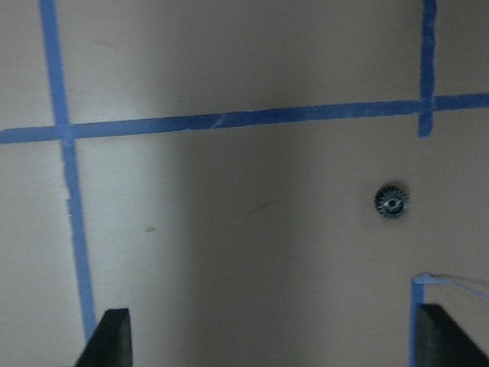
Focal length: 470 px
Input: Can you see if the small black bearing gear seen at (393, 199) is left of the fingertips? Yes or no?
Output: no
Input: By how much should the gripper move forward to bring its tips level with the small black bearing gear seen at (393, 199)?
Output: It's 16.5 cm.
